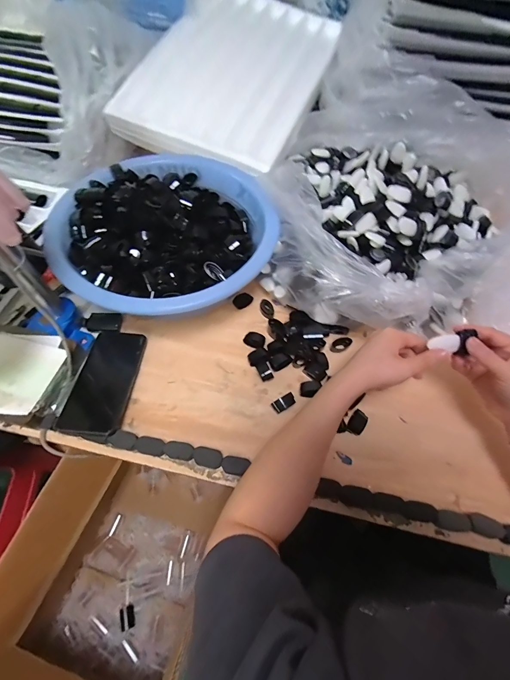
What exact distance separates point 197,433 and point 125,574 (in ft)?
2.50

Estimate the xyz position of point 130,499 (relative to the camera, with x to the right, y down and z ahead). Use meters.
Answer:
(-0.385, 0.491, 0.951)

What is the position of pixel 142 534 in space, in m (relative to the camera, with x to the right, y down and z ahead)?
(-0.338, 0.584, 0.923)

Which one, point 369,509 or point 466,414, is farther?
point 466,414

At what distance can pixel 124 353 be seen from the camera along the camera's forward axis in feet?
1.89

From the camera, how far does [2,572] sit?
644 millimetres

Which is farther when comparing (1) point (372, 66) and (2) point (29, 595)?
(2) point (29, 595)

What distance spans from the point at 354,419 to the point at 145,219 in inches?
17.37

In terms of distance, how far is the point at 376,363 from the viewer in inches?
14.12

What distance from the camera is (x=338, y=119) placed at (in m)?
0.59

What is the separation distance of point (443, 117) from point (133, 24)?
2.141 ft

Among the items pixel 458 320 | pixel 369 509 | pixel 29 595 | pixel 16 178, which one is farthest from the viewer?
pixel 29 595

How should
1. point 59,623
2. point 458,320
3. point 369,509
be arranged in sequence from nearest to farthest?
point 369,509
point 458,320
point 59,623

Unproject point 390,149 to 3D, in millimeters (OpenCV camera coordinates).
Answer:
(240, -338, 547)

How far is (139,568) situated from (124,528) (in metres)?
0.12

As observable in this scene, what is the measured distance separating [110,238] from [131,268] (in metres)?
0.07

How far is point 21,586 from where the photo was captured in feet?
2.15

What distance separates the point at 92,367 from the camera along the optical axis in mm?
548

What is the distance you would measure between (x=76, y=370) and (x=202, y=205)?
0.33 metres

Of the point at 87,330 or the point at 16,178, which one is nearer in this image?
the point at 87,330

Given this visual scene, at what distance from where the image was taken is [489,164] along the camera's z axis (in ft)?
1.66

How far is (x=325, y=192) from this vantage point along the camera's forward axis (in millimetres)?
546

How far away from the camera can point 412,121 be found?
1.699ft
